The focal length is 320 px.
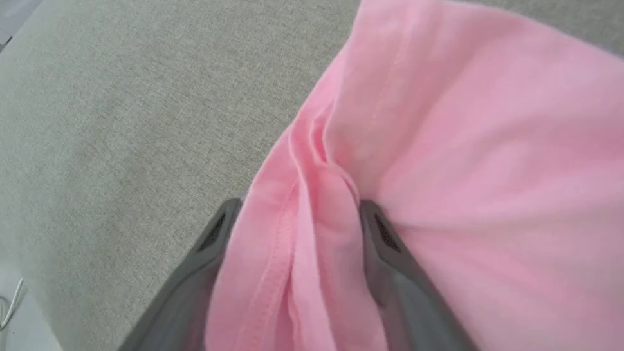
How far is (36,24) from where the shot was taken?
29.0 centimetres

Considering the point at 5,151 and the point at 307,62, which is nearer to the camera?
the point at 307,62

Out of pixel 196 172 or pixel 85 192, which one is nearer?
pixel 196 172

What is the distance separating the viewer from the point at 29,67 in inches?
10.32

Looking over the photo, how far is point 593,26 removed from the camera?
0.132 metres

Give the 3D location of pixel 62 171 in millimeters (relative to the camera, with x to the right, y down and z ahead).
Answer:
(-170, -2, 206)

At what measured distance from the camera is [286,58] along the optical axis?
16.6 cm

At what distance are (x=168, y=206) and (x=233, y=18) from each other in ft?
0.387

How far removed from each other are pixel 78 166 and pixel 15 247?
0.271 feet

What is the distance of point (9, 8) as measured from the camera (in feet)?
3.852

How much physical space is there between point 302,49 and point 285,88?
2.5 cm

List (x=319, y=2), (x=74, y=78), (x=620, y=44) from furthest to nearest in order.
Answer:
(x=74, y=78) → (x=319, y=2) → (x=620, y=44)

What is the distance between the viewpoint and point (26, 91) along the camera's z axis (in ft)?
0.822

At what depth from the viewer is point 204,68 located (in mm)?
182

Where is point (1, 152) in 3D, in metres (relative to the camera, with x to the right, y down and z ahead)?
(-0.257, -0.018, 0.244)

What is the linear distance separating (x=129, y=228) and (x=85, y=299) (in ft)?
0.153

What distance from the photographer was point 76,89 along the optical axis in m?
0.221

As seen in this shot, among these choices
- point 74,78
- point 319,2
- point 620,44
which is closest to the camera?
point 620,44

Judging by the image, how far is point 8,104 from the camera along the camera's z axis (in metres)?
0.258

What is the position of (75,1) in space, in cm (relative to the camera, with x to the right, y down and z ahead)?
(-21.8, -16.0, 27.4)

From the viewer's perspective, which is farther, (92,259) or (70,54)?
(70,54)

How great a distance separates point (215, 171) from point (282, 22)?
9.2cm

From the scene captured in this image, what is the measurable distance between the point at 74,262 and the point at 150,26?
0.534ft
